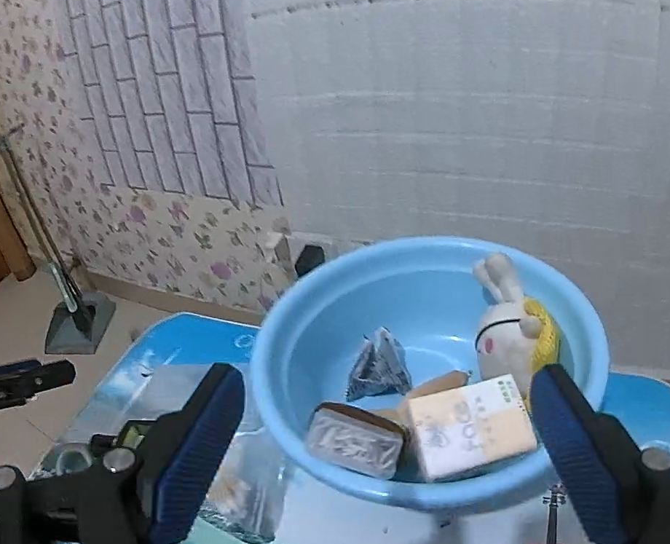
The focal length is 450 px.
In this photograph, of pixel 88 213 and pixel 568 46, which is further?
pixel 88 213

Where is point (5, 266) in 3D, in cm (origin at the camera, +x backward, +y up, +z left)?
(-182.3, -0.2, 168.5)

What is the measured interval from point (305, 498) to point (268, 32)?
718 mm

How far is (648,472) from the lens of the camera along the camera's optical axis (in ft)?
0.202

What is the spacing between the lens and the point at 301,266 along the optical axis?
0.927 metres

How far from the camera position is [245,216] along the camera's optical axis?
1014 millimetres

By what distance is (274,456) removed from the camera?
353 millimetres

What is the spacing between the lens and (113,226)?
1.298m

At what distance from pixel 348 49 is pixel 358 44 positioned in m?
0.021

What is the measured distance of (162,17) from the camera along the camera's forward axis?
770 millimetres

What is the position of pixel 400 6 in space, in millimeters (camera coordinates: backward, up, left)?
(-593, 405, -90)

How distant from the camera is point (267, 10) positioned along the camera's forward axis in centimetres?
68.1

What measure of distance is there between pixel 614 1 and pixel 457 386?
559 millimetres

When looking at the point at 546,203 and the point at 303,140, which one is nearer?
the point at 546,203

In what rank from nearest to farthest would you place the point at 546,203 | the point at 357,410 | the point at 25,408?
the point at 357,410 → the point at 546,203 → the point at 25,408

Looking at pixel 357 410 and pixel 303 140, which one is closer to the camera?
pixel 357 410

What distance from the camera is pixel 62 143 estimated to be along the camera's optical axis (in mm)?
1167

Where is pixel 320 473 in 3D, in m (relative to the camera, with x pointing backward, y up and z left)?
(-0.234, -0.113, 0.010)

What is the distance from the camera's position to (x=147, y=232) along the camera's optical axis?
1.233 metres

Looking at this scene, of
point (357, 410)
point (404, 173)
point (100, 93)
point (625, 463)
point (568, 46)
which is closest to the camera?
point (625, 463)

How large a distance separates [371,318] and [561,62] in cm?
47.2

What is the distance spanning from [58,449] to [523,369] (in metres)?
0.445

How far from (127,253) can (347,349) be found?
1.187 meters
